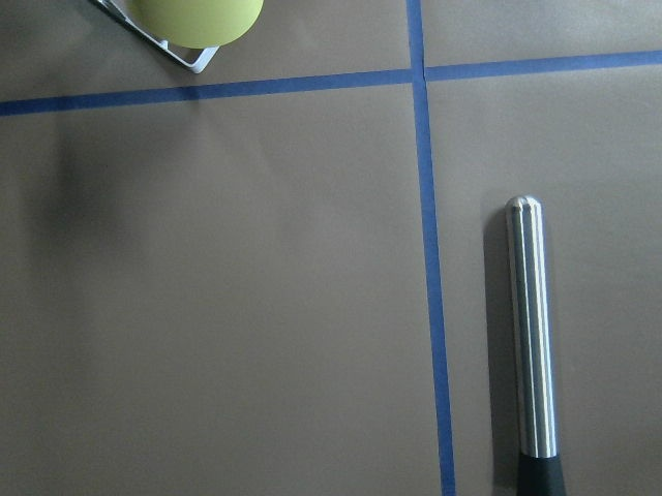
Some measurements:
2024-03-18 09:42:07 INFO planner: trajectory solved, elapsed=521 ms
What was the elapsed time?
The elapsed time was 521 ms.
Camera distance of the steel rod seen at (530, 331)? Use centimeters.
32.3
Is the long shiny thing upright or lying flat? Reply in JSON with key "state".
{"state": "lying flat"}
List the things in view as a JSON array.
["metal rod with black end", "yellow-green rounded object", "white frame piece", "blue lines", "grey surface"]
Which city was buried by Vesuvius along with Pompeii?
Herculaneum
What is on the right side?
A shiny metal rod with a black end
